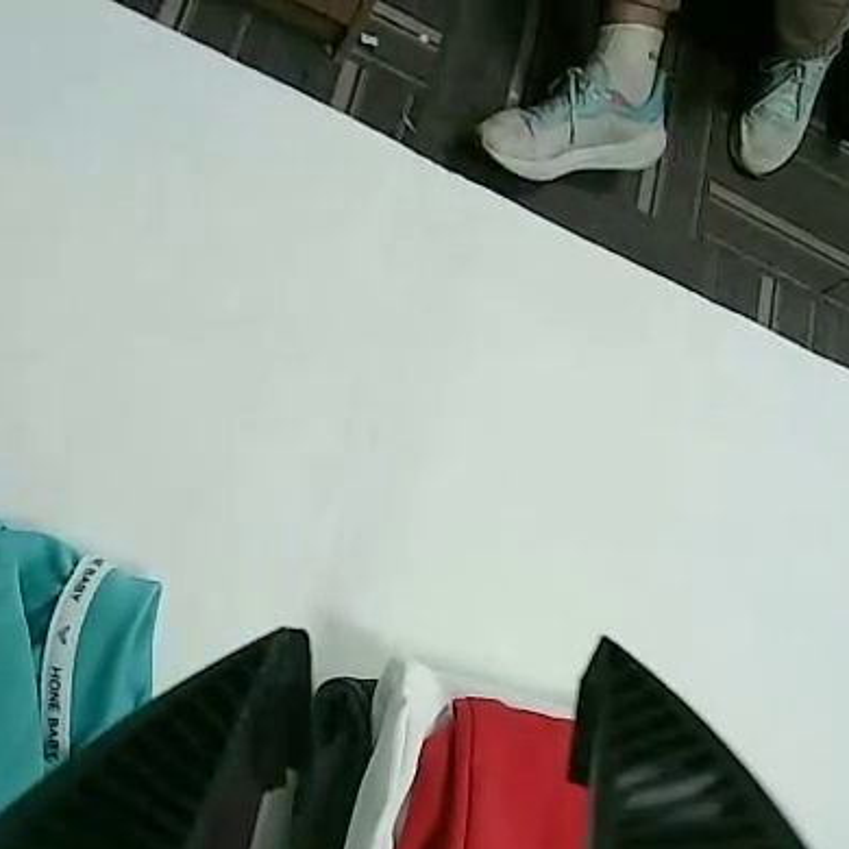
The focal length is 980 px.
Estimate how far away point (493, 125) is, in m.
1.320
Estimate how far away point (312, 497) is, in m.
0.361
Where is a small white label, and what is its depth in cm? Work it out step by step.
Location: (62, 643)
Opposite edges: (43, 753), (88, 558)
Apparent size = √((88 − 43)² + (753 − 558)²) = 200 px
True size ≈ 6.0 cm
Depth = focal length × true size ÷ apparent size = 980 × 6.0 ÷ 200 = 29.4 cm
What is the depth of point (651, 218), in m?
1.430
